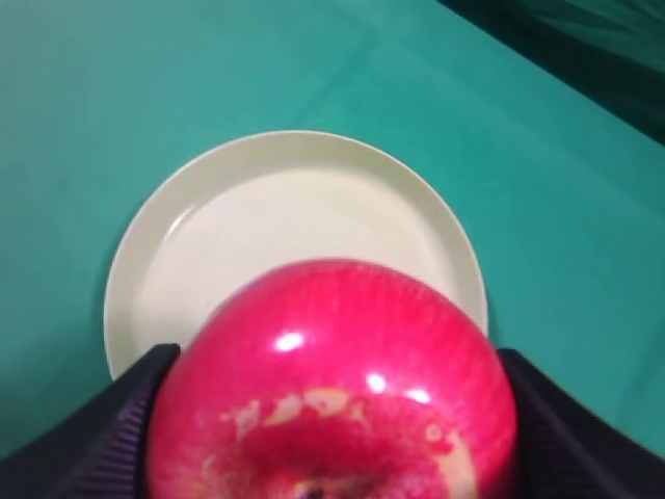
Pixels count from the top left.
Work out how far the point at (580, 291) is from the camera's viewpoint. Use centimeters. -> It's 28.1 centimeters away.
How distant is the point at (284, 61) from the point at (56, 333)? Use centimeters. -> That's roughly 20.7 centimeters.
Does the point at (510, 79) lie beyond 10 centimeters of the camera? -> yes
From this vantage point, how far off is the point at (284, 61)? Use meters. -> Maybe 0.332 meters.
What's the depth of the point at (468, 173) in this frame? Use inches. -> I'd estimate 12.0 inches.
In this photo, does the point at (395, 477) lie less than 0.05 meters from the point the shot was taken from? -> no
